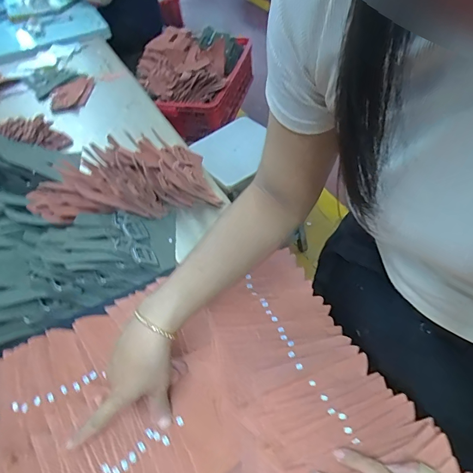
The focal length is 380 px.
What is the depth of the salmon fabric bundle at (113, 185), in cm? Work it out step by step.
Edges: (26, 205), (215, 193)
Real size ≈ 37.2 cm
Size in the image = √((215 − 26)² + (205 − 193)²) = 189 px
Depth = focal length × real size / size in the image = 380 × 37.2 / 189 = 74.8 cm
